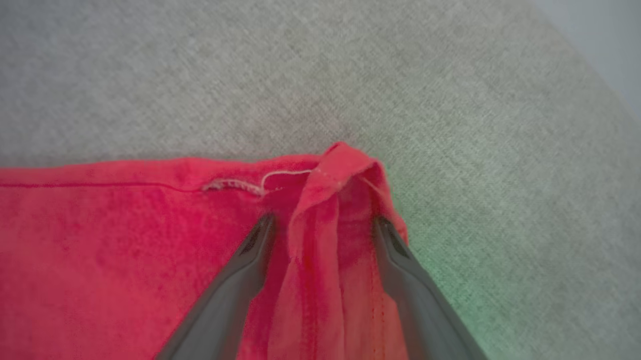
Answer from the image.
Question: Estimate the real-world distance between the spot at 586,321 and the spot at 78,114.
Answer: My estimate is 23.4 centimetres.

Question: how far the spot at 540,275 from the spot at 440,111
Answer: 8.3 centimetres

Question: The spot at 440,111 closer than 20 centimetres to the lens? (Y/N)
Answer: Y

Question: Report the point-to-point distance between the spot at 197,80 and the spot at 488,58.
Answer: They're about 13.2 centimetres apart.

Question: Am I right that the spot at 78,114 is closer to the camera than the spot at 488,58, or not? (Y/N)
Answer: Y

